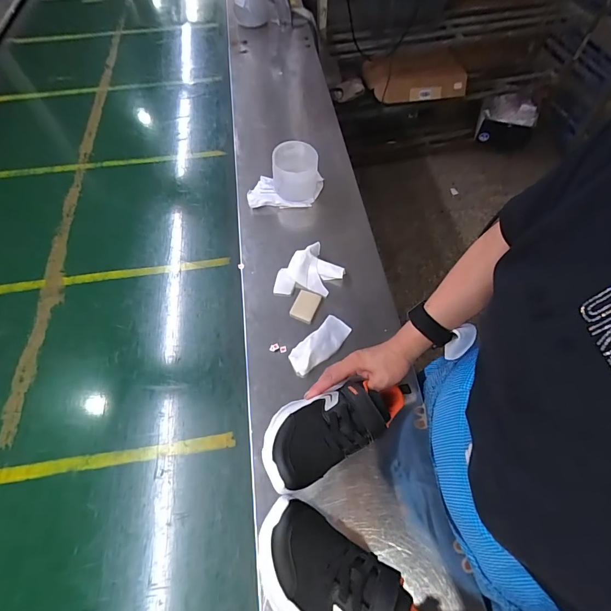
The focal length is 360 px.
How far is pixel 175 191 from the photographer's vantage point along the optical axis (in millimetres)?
842

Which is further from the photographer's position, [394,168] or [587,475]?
[394,168]

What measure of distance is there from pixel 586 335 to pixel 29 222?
3.382ft

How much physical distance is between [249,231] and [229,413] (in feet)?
1.192

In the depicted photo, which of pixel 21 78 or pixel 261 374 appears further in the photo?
pixel 21 78

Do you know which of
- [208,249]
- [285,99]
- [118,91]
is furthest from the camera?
[285,99]

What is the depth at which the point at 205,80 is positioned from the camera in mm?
1074

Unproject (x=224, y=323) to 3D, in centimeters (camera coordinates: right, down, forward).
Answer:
(-14.5, 3.3, 65.4)

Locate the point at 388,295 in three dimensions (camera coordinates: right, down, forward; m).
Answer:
(0.153, -0.018, 0.669)

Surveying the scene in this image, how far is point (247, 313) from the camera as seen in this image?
2.084 feet

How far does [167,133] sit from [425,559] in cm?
103.1

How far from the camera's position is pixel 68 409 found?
0.583 m

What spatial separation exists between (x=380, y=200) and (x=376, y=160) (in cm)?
25.1

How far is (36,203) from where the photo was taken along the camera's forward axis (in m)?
0.844

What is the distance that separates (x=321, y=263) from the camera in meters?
0.672

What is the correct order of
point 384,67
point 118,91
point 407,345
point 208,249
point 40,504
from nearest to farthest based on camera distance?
point 407,345 → point 40,504 → point 208,249 → point 118,91 → point 384,67

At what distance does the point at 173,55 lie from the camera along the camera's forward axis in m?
1.168

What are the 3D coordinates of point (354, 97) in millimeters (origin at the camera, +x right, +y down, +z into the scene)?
(206, -872, 1526)

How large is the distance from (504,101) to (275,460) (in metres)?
1.914

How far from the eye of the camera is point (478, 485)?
0.293 metres

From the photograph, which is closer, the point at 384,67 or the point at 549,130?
the point at 384,67

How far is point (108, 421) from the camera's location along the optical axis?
572mm

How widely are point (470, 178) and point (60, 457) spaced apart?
6.056ft
